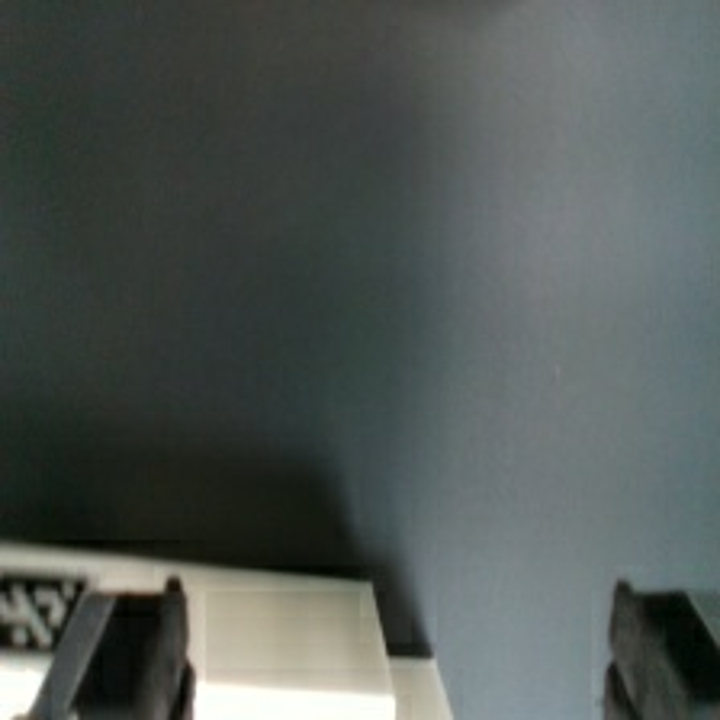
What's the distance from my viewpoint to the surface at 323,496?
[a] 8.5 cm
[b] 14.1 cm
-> b
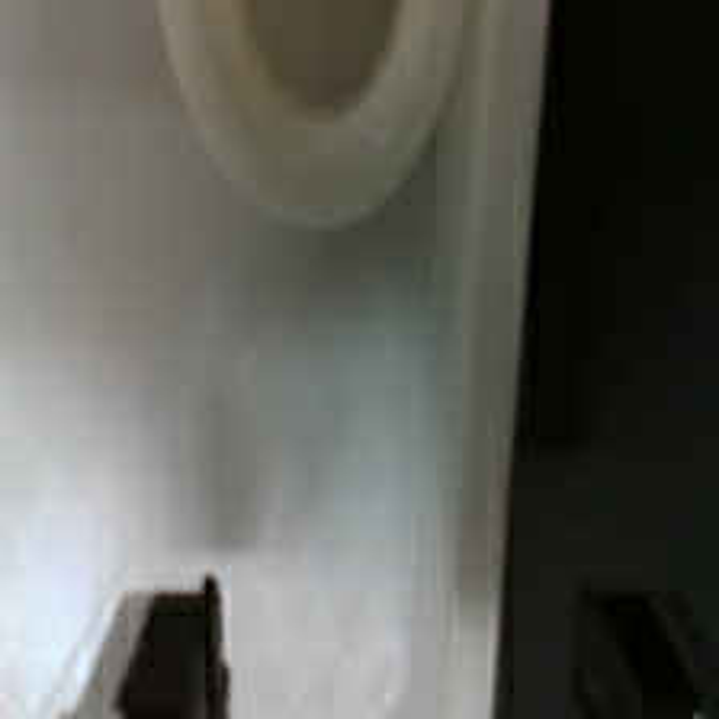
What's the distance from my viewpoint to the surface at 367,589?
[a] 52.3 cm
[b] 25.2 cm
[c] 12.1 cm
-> c
